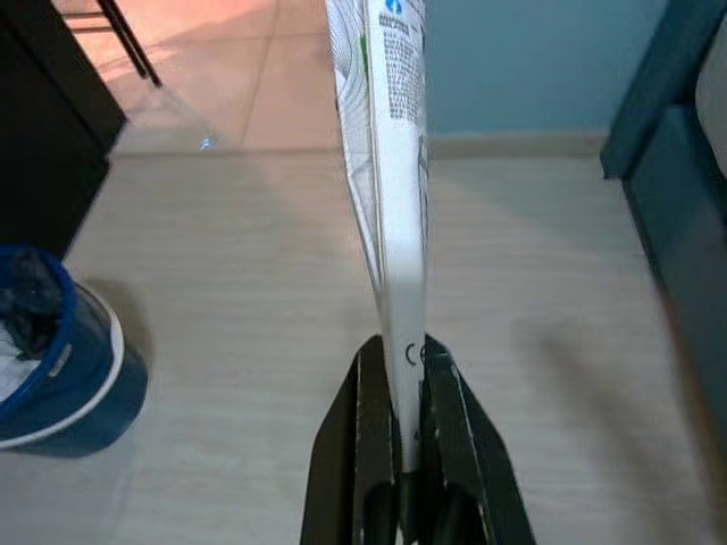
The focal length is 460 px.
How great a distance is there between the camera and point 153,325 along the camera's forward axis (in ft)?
3.19

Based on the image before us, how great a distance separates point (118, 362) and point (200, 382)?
175 millimetres

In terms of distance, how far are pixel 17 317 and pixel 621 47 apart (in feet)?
3.88

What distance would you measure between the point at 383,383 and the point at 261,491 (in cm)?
82.7

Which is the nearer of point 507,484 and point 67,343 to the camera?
point 507,484

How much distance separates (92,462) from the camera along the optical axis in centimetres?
85.3

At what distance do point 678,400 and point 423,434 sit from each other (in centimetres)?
96.2

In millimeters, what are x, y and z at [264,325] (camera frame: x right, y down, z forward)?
(-209, 112, 946)

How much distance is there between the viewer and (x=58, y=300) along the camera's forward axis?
74.2cm

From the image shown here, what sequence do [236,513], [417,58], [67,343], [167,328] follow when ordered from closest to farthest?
[417,58], [67,343], [236,513], [167,328]

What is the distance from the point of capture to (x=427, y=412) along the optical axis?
75 millimetres

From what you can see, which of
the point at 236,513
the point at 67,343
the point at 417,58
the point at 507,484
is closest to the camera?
the point at 507,484

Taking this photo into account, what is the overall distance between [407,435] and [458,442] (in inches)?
0.39

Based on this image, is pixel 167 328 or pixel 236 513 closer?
pixel 236 513

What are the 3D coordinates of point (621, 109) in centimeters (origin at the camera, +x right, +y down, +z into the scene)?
(52.8, -33.3, 96.4)

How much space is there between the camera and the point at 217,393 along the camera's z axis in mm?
888

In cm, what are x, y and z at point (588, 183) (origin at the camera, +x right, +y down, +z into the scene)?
(50.1, -19.6, 105.2)

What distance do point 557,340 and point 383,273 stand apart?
0.90m

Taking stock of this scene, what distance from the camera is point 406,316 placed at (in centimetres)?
7.5

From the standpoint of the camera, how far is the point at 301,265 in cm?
101.2

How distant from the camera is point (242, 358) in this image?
91.5cm

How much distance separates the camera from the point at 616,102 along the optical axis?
100.8cm

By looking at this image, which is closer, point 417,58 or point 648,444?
point 417,58
